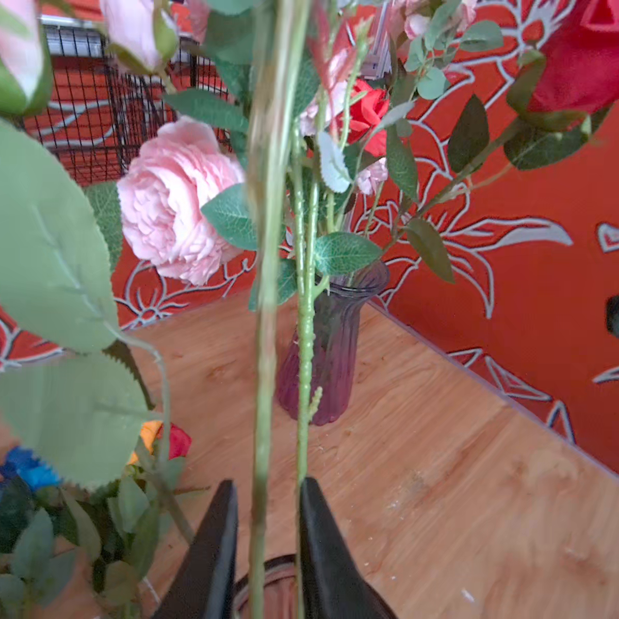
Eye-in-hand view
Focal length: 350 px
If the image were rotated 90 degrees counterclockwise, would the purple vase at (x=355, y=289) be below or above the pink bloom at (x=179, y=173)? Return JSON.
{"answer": "above"}

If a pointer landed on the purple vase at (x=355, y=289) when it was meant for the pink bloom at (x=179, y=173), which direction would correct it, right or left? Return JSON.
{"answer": "left"}

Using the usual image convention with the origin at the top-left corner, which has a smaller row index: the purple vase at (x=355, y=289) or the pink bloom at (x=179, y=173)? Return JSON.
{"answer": "the pink bloom"}

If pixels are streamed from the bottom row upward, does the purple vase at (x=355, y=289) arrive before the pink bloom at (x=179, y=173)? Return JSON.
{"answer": "yes"}

